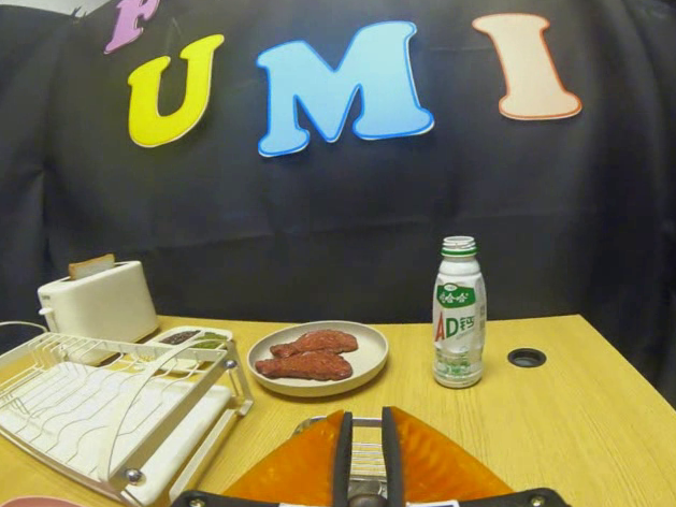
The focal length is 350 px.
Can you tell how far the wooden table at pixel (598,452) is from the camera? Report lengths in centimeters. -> Roughly 18.9 centimeters.
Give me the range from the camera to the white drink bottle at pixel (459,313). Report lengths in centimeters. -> The white drink bottle at pixel (459,313) sits about 33.7 centimeters away.
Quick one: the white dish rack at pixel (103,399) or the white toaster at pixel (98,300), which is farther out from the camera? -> Farther: the white toaster
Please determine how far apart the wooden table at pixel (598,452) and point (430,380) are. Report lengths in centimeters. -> They're about 22.3 centimeters apart.
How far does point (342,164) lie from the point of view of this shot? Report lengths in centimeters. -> I'd say 60.5 centimeters.
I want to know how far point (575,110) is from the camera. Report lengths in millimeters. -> Roughly 476 millimeters.
